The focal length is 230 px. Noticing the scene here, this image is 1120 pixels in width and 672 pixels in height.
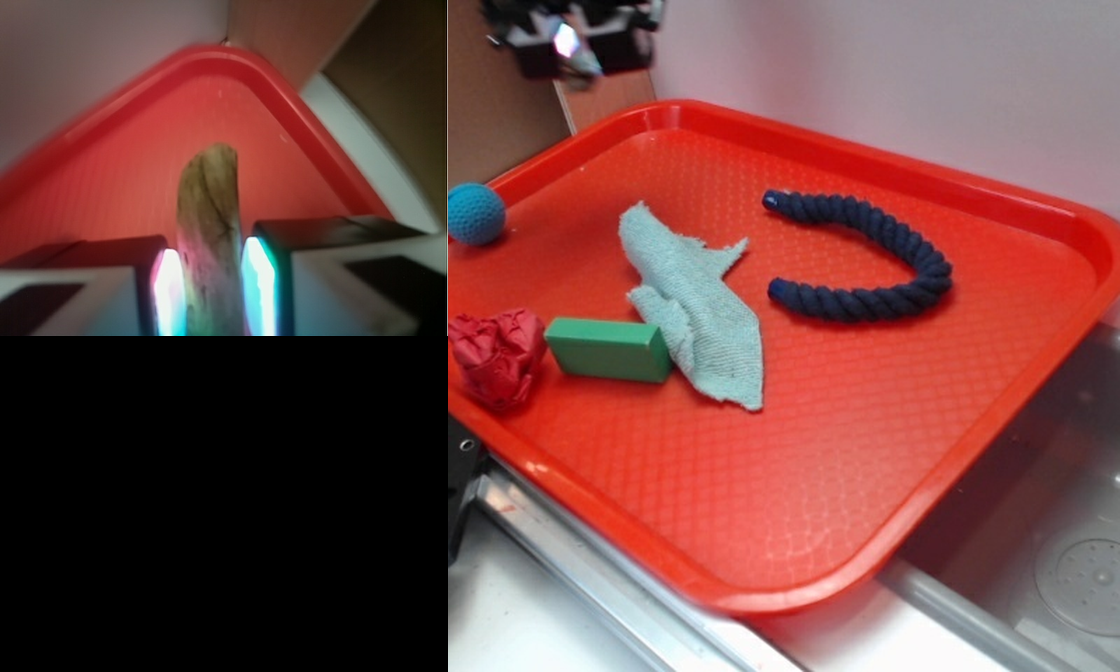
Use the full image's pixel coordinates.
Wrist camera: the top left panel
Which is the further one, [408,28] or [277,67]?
[277,67]

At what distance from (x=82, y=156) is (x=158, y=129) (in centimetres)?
5.7

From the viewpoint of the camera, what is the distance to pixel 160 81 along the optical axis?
0.162 metres

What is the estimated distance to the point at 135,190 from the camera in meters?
0.160

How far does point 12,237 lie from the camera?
15.3 cm

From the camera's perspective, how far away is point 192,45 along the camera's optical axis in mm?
164

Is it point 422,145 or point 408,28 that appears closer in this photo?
point 408,28

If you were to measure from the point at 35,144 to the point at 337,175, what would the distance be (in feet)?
0.676

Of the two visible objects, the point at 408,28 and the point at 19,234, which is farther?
the point at 19,234

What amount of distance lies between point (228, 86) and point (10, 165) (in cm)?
16.3

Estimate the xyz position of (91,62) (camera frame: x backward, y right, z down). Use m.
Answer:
(-0.130, -0.070, -0.064)

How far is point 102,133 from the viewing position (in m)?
0.161

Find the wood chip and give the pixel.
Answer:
(209, 238)

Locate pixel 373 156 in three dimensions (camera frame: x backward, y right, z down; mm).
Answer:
(-174, 125, -12)

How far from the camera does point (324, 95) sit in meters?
0.179

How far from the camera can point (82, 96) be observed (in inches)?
5.64

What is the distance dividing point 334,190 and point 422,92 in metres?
0.082

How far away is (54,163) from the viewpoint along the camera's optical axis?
156 mm
